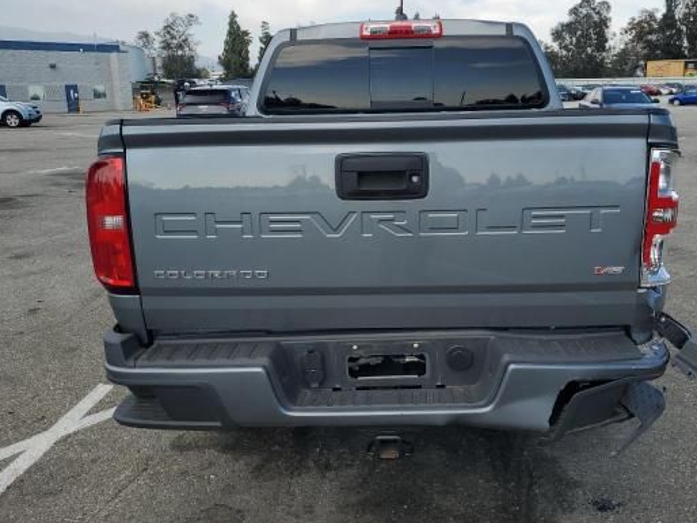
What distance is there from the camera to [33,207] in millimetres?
10237

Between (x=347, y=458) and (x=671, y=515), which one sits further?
(x=347, y=458)

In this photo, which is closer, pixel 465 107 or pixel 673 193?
pixel 673 193

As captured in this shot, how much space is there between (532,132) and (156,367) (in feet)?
5.38

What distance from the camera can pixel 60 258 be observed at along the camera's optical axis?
7.18 metres

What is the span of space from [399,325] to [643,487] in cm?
145

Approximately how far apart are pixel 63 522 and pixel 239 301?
1.29 metres

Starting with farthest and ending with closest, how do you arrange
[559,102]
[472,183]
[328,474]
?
1. [559,102]
2. [328,474]
3. [472,183]

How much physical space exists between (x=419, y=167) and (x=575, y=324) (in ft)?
2.91

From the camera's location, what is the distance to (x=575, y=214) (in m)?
2.34

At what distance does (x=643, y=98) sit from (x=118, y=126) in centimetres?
2599

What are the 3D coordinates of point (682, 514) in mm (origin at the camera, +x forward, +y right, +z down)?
(2723, 1441, 1090)

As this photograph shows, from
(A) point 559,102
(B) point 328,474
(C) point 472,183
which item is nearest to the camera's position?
(C) point 472,183

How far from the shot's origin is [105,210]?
2475 millimetres

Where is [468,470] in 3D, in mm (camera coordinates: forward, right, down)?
(3107, 581, 1013)

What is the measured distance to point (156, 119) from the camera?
2.41 meters

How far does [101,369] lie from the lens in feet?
14.5

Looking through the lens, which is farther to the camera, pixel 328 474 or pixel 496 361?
pixel 328 474

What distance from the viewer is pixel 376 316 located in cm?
254

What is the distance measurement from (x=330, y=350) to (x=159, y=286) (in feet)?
2.32

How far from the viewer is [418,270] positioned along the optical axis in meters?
2.43

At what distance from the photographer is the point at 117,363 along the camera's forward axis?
2519mm

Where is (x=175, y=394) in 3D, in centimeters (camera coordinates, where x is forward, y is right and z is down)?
(248, -65, 50)
